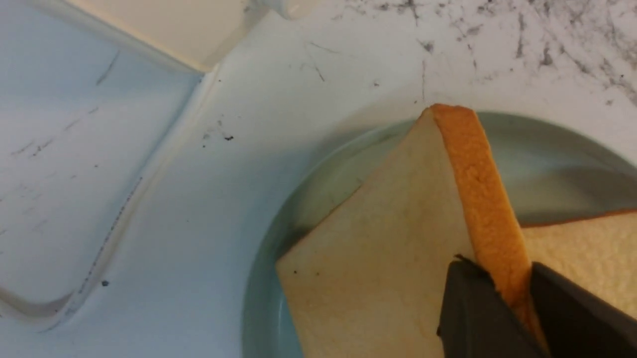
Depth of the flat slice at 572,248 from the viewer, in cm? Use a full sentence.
The flat slice at 572,248 is at a depth of 15.3 cm.
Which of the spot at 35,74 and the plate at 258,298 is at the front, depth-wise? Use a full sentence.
The nearer to the camera, of the spot at 35,74 and the plate at 258,298, is the plate at 258,298.
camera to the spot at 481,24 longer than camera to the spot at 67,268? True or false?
False.
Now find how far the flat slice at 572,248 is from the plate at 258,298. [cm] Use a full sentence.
The plate at 258,298 and the flat slice at 572,248 are 12.7 cm apart.
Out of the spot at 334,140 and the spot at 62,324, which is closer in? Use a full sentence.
Measured from the camera, the closer of the spot at 334,140 and the spot at 62,324 is the spot at 334,140.
